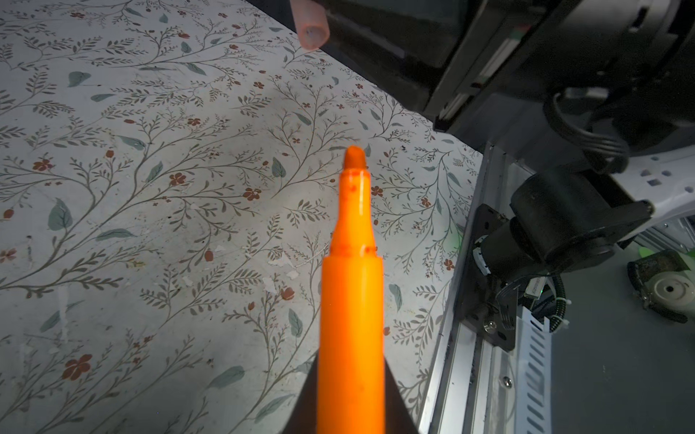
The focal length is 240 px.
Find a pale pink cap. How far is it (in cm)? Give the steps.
Location: (317, 24)
Opposite edges: (295, 26), (326, 19)
Apparent span = sqrt((326 - 295)**2 + (26 - 19)**2) = 32 px
Real span ~ 1.5 cm
Distance from the camera = focal length * real span / apparent span = 240 * 1.5 / 32 = 11.2 cm
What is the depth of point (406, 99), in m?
0.131
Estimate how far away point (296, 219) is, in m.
0.277
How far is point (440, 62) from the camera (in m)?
0.100
